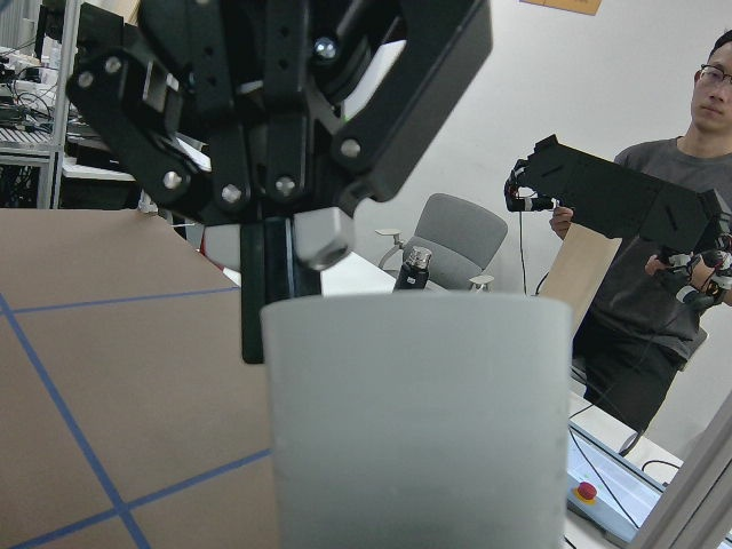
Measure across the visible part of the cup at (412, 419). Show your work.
Actual span ≈ 6.3 cm
Endpoints: (270, 419), (567, 419)
Span in the image = 567 - 270 = 297 px
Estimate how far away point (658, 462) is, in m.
1.127
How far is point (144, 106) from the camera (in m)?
0.167
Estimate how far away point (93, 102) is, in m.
0.166
